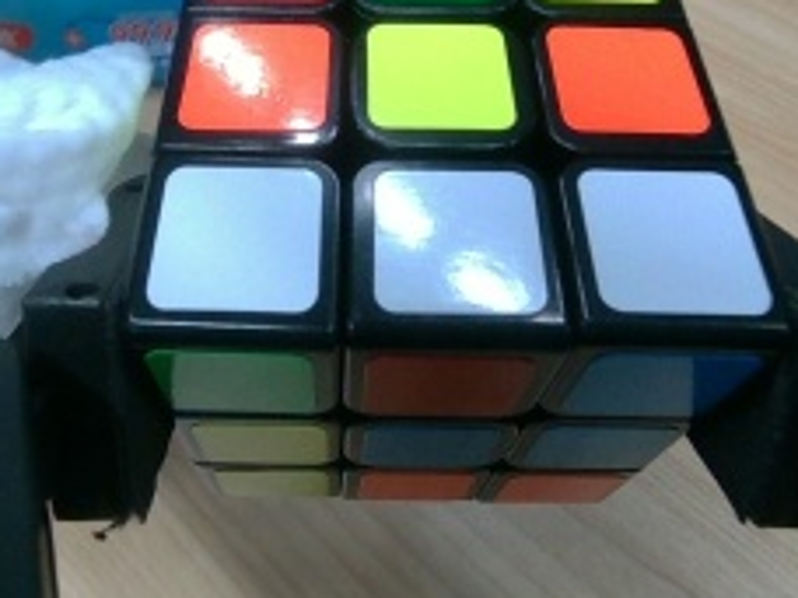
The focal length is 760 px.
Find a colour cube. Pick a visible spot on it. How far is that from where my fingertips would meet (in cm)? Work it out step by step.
Where the fingertips would meet: pixel (398, 232), depth ≈ 11.2 cm
Colour cube: pixel (456, 299), depth ≈ 6.9 cm
Ahead = object depth - fingertip depth = 6.9 - 11.2 = -4.3 cm
Right of the fingertips ≈ 0.2 cm
Down from the fingertips ≈ 0.3 cm
Distance = √(ahead² + right² + down²) = √((-4.3)² + 0.2² + 0.3²) = 4.3 cm
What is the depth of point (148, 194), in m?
0.07
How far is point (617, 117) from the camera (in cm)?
7.9
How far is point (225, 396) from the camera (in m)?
0.08
